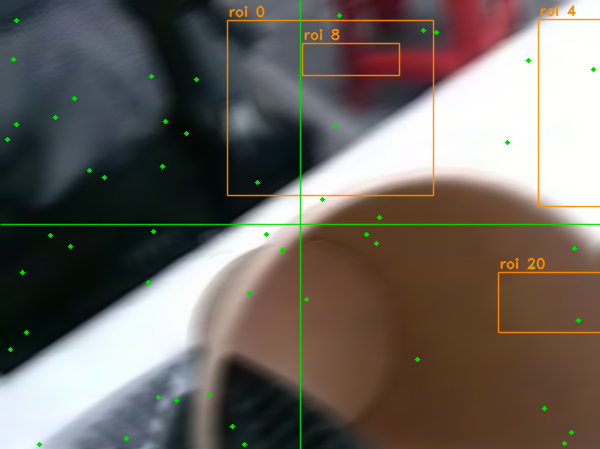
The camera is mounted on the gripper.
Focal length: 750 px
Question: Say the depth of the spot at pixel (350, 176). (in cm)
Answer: Its depth is about 54 cm.

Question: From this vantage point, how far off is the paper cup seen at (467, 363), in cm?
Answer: Around 18 cm.

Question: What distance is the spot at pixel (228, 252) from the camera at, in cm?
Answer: Its depth is about 52 cm.

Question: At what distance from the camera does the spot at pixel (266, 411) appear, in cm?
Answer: Its depth is about 11 cm.

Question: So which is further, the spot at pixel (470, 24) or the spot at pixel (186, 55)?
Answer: The farther one is the spot at pixel (470, 24).

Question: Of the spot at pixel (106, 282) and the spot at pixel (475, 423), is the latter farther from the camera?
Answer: no

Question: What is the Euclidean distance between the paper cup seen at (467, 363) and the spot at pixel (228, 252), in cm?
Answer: 35 cm or so.

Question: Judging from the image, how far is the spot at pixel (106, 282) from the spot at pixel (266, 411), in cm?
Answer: ~73 cm

